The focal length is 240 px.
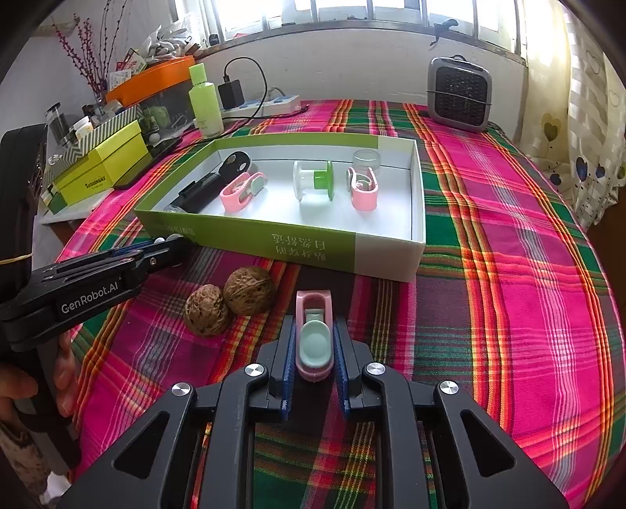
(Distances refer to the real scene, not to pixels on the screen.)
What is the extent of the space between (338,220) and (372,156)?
0.083 meters

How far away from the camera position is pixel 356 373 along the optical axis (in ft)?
0.250

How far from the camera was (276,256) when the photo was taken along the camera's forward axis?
0.531ft

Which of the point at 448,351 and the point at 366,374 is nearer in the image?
the point at 366,374

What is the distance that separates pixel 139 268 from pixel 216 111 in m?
0.390

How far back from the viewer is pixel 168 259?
0.141m

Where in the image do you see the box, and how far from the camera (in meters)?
(297, 243), 0.145 meters

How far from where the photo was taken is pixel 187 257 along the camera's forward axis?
163 millimetres

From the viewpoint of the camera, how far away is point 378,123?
32.9 cm

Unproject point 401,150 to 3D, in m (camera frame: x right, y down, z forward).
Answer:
(0.090, -0.112, 0.210)

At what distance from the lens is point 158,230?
18.7 cm

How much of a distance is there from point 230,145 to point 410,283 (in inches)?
10.13

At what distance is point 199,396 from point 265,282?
0.249 feet

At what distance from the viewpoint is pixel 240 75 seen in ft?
1.689

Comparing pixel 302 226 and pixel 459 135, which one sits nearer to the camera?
pixel 302 226

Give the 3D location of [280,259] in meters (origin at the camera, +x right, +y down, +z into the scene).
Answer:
(-0.021, -0.003, 0.163)

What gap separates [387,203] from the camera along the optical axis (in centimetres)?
19.1

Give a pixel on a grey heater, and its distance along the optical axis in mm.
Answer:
(460, 93), 270 mm
